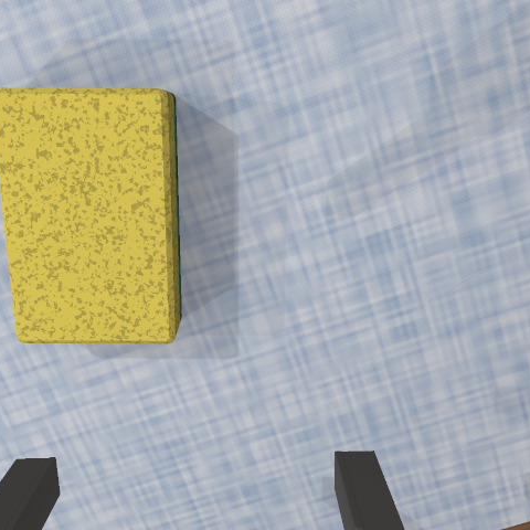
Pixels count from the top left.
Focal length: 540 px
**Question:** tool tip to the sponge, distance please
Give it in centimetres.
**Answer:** 9.7 cm

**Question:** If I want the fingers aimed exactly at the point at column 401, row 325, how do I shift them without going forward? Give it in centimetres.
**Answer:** right: 7.8 cm / up: 0.9 cm

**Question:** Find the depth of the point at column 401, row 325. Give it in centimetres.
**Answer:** 23.0 cm

